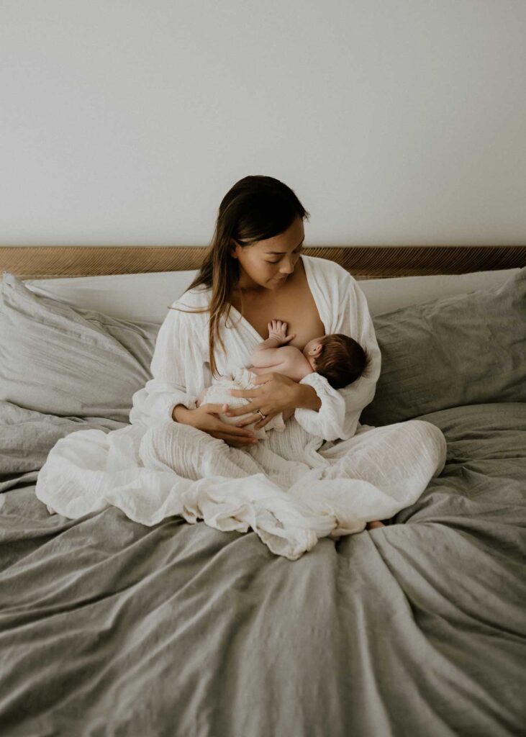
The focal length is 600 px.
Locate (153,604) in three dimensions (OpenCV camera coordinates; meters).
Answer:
(-0.18, 0.39, 1.01)

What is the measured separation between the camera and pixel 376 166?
2180 millimetres

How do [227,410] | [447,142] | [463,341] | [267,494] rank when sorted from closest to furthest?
[267,494] → [227,410] → [463,341] → [447,142]

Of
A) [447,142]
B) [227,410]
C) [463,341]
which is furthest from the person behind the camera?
[447,142]

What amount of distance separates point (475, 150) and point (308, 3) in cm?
76

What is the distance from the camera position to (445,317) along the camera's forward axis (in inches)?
72.5

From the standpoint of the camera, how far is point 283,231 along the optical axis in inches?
58.8

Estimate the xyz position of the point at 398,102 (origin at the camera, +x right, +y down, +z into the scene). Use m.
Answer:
(0.48, -0.93, 2.12)

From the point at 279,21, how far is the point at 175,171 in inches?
24.2

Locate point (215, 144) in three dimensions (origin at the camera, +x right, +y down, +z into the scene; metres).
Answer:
(-0.17, -0.81, 2.18)

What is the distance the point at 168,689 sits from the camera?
2.76 ft

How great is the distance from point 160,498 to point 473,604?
63 cm

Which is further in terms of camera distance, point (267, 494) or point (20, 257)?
point (20, 257)

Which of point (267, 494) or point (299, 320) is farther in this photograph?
point (299, 320)

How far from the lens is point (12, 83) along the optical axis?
2164mm

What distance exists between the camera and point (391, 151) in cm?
216

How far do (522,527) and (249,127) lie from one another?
1627mm

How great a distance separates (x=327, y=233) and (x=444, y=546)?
1437mm

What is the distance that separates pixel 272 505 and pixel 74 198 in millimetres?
1572

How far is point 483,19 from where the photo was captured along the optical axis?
202cm

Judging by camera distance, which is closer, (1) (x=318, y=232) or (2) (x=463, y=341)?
(2) (x=463, y=341)

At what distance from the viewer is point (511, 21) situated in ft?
6.64

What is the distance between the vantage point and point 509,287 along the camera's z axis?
185cm
